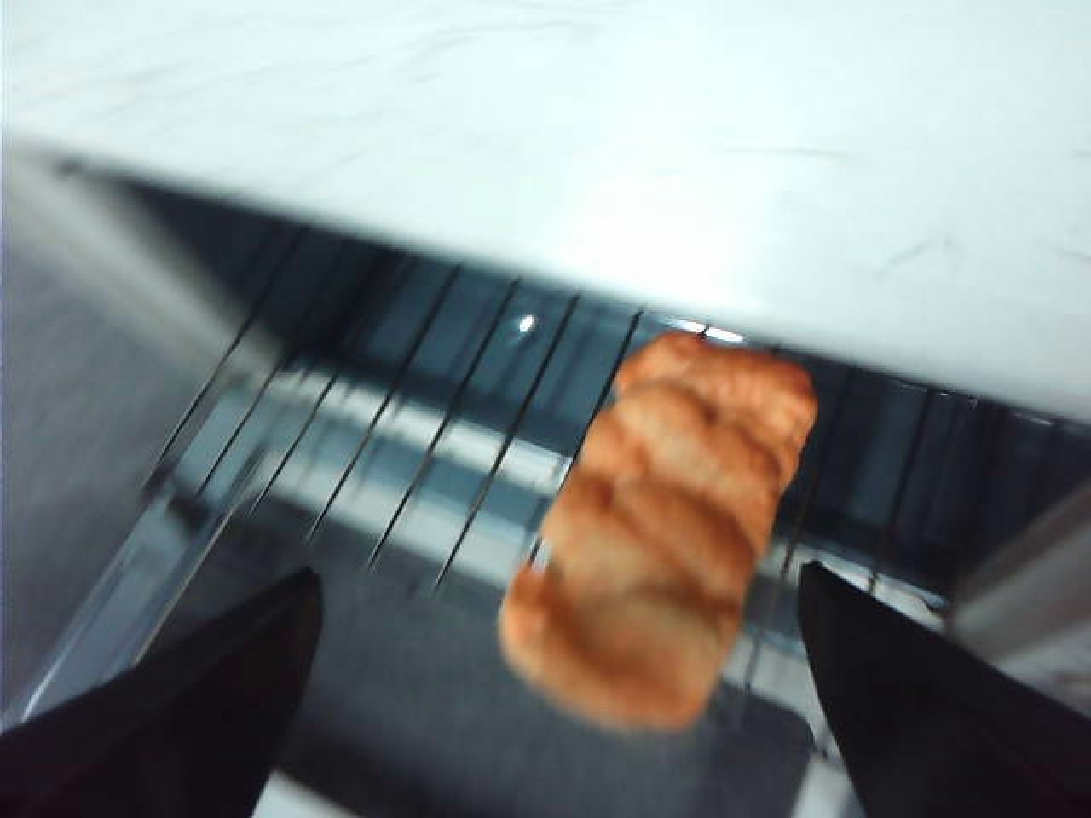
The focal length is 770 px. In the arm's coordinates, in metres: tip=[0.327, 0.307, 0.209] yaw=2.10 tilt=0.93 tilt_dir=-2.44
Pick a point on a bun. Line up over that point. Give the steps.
Bun: at (665, 530)
Spot straight below the gripper: (619, 669)
Offset right in the picture: about 0.013 m
Offset up in the picture: about 0.030 m
Picture right, in the arm's axes = (cos(yaw), sin(yaw)) = (cos(2.10), sin(2.10)) = (-0.505, 0.863)
Picture up, in the arm's axes = (-sin(yaw), cos(yaw)) = (-0.863, -0.505)
Move = offset right * picture right + offset up * picture up = 0.013 * (-0.505, 0.863) + 0.030 * (-0.863, -0.505) = (-0.032, -0.004) m
New position = tip + move = (0.327, 0.307) + (-0.032, -0.004) = (0.295, 0.303) m
Distance to move = sqrt((-0.032)^2 + (-0.004)^2) = 0.032 m
Already lined up (within 0.02 m)? 0.032 >= 0.02, so no
